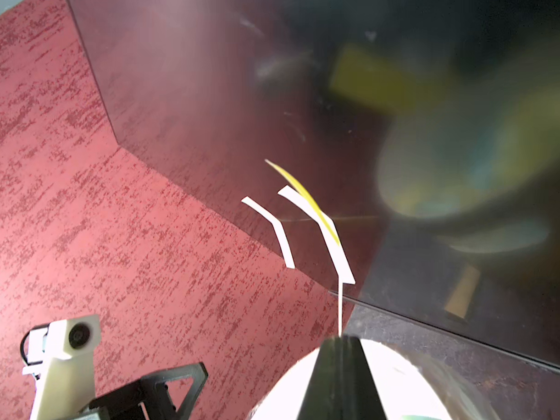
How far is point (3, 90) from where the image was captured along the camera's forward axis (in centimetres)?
68.1

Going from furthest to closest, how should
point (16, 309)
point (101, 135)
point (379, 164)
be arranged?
point (101, 135) → point (16, 309) → point (379, 164)

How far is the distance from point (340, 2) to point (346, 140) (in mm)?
54

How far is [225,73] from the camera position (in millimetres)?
128

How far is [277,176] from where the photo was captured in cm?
19.3

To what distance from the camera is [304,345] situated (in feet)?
2.666

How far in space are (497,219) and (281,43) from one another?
0.094 meters

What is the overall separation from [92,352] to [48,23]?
0.676 meters

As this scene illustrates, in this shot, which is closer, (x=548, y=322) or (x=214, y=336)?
(x=548, y=322)

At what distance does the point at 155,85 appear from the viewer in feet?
0.595

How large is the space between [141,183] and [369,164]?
69.9 cm

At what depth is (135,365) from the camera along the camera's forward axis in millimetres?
712

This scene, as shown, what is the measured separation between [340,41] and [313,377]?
82mm

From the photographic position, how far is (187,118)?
0.199 metres

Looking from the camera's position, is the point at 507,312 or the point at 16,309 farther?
the point at 16,309

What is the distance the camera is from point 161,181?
749 mm

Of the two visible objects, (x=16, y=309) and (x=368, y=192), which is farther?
(x=16, y=309)

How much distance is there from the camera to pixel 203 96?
0.520 ft

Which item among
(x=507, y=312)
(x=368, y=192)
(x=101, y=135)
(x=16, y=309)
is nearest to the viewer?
(x=368, y=192)

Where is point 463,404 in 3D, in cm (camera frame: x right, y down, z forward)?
(8.9, 8.8, 14.3)

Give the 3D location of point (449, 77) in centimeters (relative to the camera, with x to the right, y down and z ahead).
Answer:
(4.1, -3.0, 6.6)

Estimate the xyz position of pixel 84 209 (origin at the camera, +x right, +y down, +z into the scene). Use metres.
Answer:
(-0.380, -0.006, 0.705)

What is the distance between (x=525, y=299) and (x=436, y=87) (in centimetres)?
12.9
